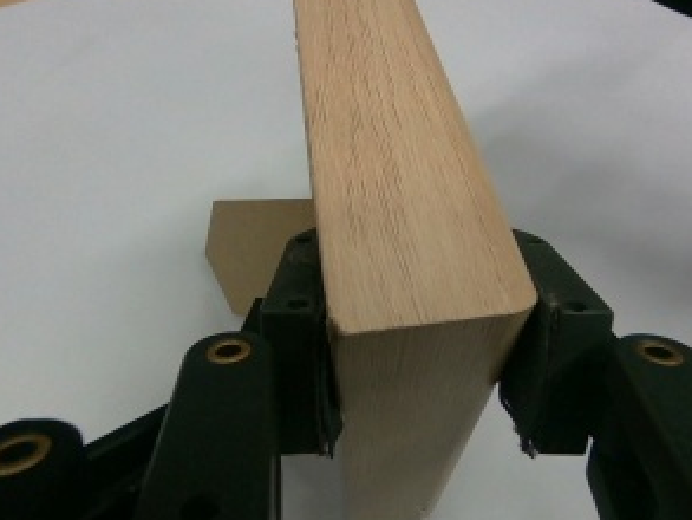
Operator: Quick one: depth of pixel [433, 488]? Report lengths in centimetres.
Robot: 13.0 cm
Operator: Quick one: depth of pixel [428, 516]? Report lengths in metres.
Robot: 0.159 m
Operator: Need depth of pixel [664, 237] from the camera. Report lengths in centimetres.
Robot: 24.4 cm
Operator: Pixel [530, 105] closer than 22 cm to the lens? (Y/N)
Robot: N
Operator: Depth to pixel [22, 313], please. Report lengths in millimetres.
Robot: 197 mm
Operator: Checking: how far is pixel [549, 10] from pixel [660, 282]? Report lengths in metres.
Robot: 0.253 m
